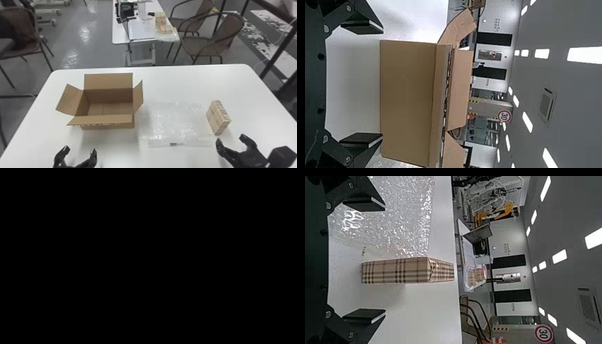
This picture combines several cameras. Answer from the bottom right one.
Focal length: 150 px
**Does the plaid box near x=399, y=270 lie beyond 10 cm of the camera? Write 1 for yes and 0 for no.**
1

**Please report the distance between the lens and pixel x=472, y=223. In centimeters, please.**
The depth is 500.9 cm.

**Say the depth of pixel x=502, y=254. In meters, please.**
Depth: 6.414 m.

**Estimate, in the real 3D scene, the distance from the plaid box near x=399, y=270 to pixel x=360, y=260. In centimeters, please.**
Roughly 6.3 cm.

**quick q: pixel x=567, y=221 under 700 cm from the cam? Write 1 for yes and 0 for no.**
1

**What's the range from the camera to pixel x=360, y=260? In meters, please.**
0.209 m, roughly.

